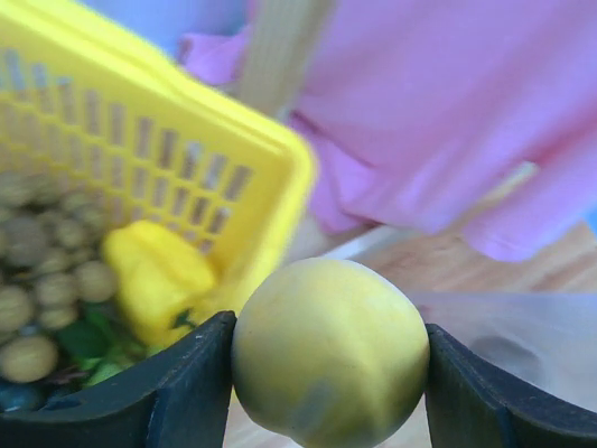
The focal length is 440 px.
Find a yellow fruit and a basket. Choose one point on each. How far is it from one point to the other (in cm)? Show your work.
Yellow fruit: at (330, 344), depth ≈ 10.8 cm
Basket: at (74, 100), depth ≈ 25.8 cm
Difference across the image ≈ 19.5 cm
Depth difference = 25.8 - 10.8 = 15.0 cm
Total distance = √(difference across the image² + depth difference²) = √(19.5² + 15.0²) = 24.6 cm
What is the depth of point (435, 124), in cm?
41.6
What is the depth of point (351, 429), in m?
0.113
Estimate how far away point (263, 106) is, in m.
0.311
